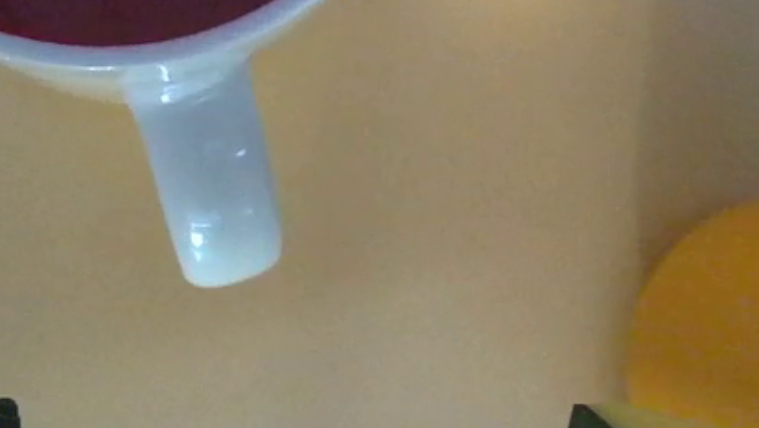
Input: Need to know: does aligning with the tray @ (x=430, y=279) require a leftward move of the jaws? Answer yes or no.
Output: no
Input: Along the gripper's pointing direction, would the tray @ (x=430, y=279) lie beyond a 10cm advance? Answer yes or no.
Output: no
